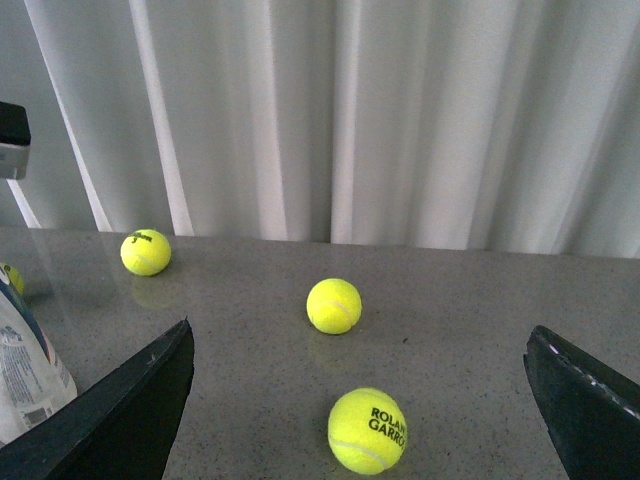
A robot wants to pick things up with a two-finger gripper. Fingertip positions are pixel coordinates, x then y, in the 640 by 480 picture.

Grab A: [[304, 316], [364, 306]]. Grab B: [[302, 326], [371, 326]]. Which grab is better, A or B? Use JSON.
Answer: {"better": "A", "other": "slips"}

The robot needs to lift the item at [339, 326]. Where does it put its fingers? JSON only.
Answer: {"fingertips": [[301, 310], [367, 309]]}

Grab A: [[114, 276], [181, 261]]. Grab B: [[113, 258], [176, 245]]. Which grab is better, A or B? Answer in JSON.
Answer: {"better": "B", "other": "misses"}

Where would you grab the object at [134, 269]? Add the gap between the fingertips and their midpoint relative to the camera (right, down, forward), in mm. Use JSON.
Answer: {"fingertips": [[116, 253], [175, 255]], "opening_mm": 89, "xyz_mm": [-256, 14, 583]}

